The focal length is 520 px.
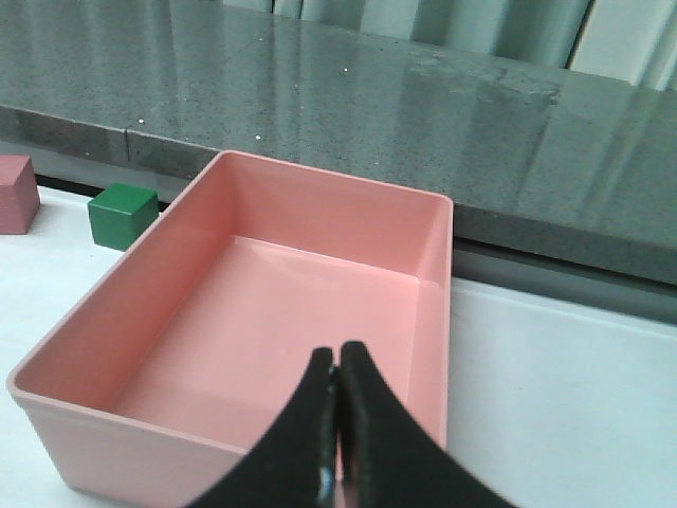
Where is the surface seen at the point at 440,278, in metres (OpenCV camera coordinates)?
(0.088, 0.031, 0.436)

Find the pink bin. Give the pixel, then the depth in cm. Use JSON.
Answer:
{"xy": [254, 307], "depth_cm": 49.2}

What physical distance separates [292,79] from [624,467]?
2.024ft

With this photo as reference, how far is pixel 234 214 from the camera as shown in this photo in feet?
1.85

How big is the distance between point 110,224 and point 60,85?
22.0 centimetres

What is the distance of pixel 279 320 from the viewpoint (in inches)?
19.04

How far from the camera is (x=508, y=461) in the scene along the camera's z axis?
0.40m

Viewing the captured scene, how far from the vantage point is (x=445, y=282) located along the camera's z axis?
0.41 m

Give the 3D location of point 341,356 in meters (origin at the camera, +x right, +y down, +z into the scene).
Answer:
(0.001, 0.024, 0.107)

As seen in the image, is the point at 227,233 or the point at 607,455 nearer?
the point at 607,455

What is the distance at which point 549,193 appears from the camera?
0.57m

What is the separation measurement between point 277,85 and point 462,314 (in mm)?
418

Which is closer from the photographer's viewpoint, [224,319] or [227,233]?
[224,319]

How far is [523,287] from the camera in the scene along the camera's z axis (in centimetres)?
57.9

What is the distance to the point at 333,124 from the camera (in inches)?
25.68

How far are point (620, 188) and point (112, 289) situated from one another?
552 millimetres

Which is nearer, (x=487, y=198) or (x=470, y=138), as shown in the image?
(x=487, y=198)

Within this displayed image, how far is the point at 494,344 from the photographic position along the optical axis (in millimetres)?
506
